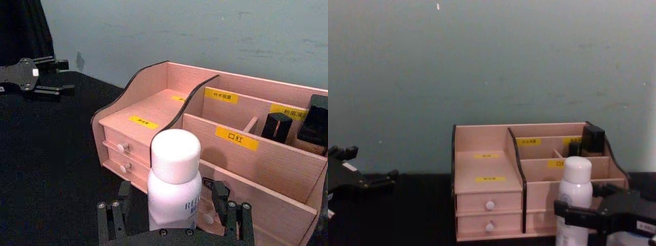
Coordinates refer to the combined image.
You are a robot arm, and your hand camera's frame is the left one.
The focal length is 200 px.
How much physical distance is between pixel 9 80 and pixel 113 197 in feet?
0.792

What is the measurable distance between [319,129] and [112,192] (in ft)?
0.856

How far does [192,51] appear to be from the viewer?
440 mm

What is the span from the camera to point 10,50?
0.774m

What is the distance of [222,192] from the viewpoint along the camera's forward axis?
146 millimetres

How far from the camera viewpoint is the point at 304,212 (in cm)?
15.9

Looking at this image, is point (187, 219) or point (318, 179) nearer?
point (187, 219)

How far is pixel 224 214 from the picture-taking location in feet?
0.440

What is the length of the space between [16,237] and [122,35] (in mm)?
509

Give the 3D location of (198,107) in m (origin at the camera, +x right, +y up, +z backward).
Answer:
(0.055, 0.024, -0.305)

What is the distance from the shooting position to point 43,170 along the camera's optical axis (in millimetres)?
325

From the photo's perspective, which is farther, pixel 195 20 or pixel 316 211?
pixel 195 20

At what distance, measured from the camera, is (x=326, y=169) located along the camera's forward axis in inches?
7.03

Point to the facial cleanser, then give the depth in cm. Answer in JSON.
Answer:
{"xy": [173, 189], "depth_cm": 14.3}

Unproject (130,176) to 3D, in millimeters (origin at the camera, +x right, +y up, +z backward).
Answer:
(-48, -81, -302)

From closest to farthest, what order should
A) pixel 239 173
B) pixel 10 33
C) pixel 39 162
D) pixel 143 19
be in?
1. pixel 239 173
2. pixel 39 162
3. pixel 143 19
4. pixel 10 33

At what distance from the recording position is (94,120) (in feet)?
0.960

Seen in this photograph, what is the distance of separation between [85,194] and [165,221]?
0.169 metres
